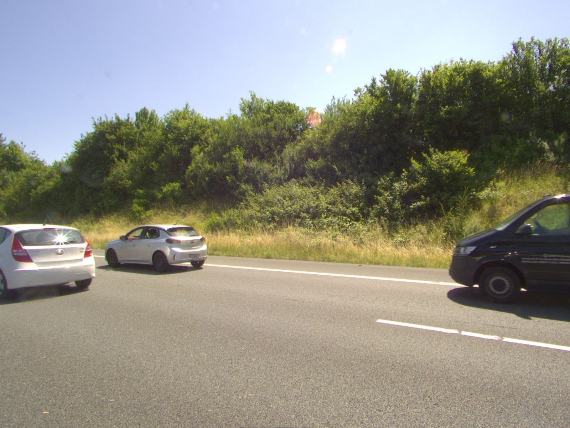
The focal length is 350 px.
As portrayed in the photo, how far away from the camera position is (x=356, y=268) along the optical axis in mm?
11373

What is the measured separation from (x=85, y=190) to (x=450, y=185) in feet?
111

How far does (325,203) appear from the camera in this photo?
1975cm

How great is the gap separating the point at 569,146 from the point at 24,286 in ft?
79.7

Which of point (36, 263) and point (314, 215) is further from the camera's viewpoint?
point (314, 215)

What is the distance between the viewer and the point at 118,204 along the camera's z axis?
33.1 metres

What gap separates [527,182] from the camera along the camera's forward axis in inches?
678

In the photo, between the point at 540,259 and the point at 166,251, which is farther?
the point at 166,251

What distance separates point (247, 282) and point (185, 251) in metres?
2.94

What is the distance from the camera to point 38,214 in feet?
141

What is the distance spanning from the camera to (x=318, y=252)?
571 inches

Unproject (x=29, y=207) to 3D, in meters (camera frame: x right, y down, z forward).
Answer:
(-33.89, -0.79, 46.12)

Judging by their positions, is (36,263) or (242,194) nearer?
(36,263)

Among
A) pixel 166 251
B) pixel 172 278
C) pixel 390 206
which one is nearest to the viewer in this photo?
pixel 172 278

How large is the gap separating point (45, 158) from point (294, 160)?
55514 millimetres

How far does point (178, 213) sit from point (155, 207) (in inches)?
150

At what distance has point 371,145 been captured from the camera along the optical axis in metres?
24.5

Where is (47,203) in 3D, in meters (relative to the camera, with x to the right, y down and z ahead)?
(-26.26, -1.10, 38.57)

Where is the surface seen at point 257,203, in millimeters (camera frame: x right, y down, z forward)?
(-1929, -693, 24536)

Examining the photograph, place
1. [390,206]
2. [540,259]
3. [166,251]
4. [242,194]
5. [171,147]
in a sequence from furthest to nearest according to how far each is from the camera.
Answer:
[171,147]
[242,194]
[390,206]
[166,251]
[540,259]

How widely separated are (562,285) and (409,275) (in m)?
4.29

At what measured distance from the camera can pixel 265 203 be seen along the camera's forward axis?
74.4 ft

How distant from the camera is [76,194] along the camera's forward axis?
3412 centimetres
